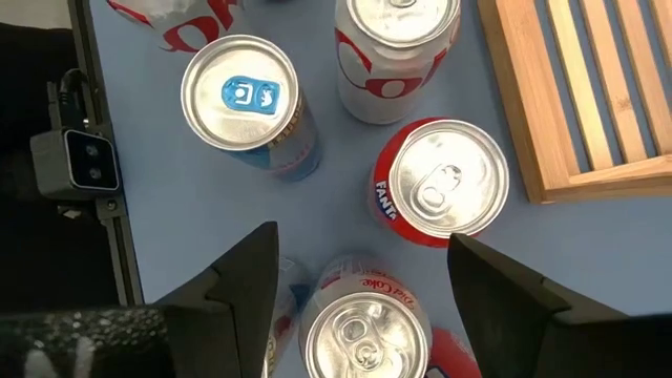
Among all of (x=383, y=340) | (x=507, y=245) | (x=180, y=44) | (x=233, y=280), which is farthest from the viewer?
(x=507, y=245)

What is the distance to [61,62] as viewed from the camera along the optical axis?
286mm

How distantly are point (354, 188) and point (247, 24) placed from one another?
0.475ft

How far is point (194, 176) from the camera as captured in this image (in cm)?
28.0

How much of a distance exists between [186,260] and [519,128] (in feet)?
0.936

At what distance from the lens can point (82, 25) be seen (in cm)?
28.8

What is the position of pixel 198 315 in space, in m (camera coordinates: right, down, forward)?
(-0.022, 0.019, 0.052)

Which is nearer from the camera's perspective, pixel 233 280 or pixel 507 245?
pixel 233 280

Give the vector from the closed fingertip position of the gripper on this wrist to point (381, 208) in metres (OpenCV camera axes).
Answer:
(0.009, -0.010, 0.058)

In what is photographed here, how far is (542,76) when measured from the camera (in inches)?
9.87

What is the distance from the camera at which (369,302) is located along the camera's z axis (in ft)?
0.502

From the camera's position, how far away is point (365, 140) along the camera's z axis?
27.7 cm

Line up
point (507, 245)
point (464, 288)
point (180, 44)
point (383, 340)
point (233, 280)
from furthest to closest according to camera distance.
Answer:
point (507, 245) > point (180, 44) > point (383, 340) > point (464, 288) > point (233, 280)

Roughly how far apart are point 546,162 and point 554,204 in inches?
1.72

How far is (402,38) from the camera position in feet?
0.528

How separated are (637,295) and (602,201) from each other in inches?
3.09

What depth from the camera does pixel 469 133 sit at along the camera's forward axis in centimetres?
15.6

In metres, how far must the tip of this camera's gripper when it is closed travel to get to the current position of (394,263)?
0.170

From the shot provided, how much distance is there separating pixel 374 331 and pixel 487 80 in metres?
0.225

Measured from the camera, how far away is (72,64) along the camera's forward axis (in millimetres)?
285

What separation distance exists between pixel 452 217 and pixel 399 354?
0.211 feet

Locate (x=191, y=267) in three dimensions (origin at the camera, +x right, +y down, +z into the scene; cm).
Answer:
(-12.2, 6.2, 27.6)

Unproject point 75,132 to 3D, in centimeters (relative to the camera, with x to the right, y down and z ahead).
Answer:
(-19.0, -4.1, 23.9)

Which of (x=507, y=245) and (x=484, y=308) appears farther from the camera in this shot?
(x=507, y=245)

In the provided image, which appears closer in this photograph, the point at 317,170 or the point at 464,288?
the point at 464,288

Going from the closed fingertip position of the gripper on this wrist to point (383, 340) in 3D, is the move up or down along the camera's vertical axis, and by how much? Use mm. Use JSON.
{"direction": "down", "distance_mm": 48}

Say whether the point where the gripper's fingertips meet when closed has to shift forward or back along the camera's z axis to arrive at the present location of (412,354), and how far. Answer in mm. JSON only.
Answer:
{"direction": "forward", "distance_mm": 39}
